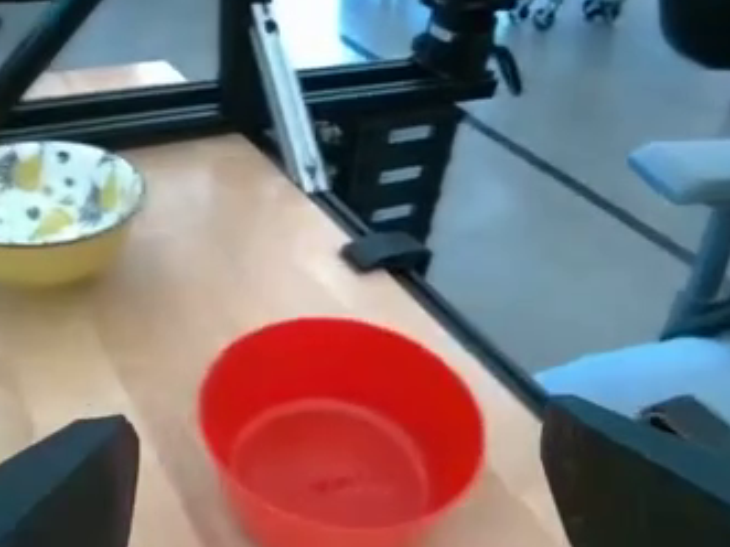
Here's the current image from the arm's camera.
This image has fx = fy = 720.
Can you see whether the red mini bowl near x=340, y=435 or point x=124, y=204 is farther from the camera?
Point x=124, y=204.
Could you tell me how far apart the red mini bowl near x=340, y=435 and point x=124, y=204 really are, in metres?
Around 0.190 m.
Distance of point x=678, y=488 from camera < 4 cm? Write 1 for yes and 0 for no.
0
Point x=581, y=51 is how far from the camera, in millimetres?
Around 3739 mm.
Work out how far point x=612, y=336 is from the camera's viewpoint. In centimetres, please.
Around 182.9 cm.
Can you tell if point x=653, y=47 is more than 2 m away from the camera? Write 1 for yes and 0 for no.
1
